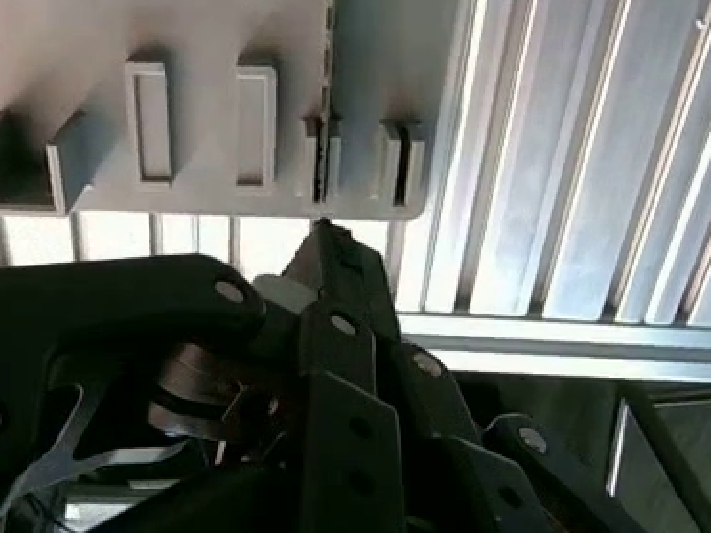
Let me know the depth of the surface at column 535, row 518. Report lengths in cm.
9.5 cm

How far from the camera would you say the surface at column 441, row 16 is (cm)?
33.2 cm

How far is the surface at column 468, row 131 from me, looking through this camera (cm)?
36.2 cm

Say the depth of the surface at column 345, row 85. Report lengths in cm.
34.1 cm

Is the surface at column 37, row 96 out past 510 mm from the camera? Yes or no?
No

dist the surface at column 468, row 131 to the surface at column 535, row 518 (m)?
0.284 m

